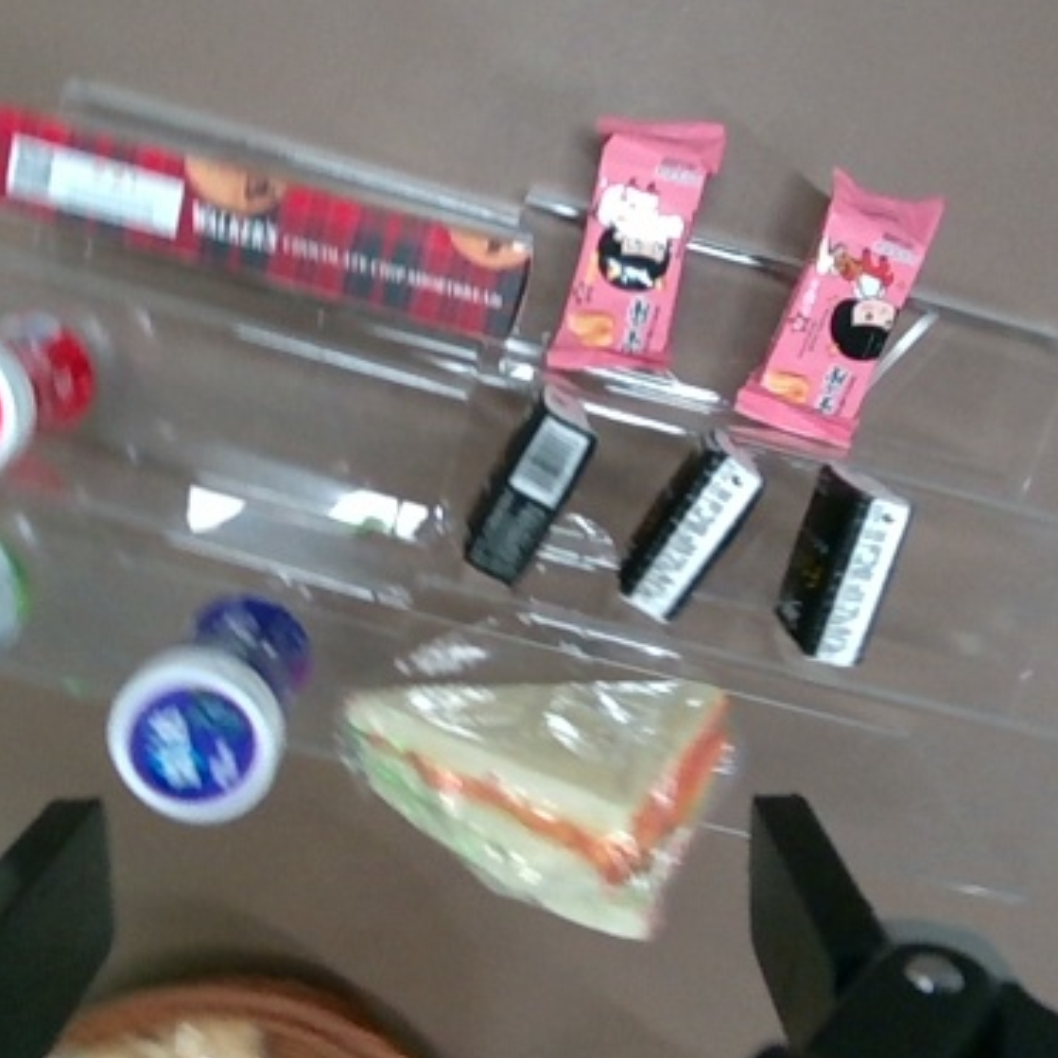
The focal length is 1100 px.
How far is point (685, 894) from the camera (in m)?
0.633
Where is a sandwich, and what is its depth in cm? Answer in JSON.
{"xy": [537, 795], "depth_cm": 37.3}
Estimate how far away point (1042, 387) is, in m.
0.577
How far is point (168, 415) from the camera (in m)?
0.567
